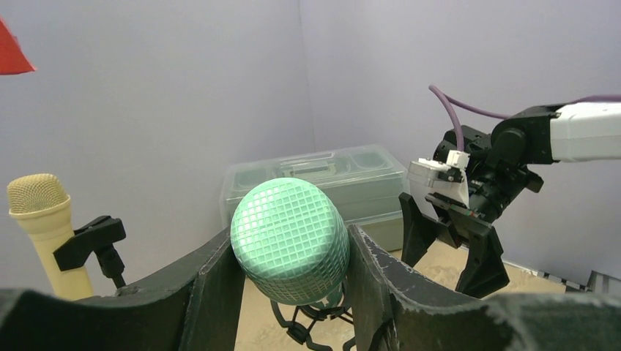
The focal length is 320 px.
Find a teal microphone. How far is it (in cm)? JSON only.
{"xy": [290, 239], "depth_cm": 10.4}
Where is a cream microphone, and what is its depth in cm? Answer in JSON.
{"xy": [39, 200], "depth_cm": 31.2}
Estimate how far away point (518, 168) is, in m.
0.385
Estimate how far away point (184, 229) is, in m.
0.752
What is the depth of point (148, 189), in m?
0.672
